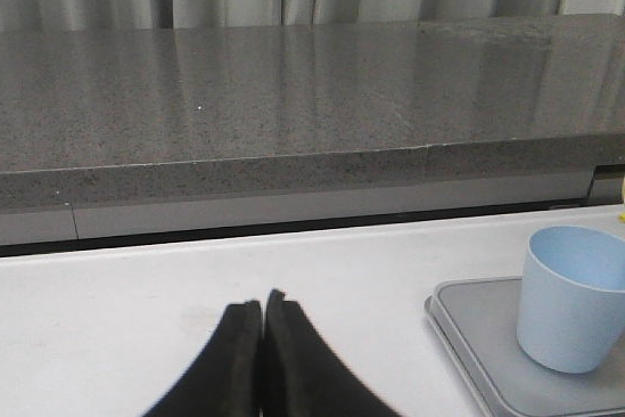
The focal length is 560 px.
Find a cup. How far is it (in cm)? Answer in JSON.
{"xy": [570, 325], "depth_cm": 36.5}
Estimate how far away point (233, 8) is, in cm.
109.9
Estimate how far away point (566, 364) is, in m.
0.38
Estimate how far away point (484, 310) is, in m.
0.45
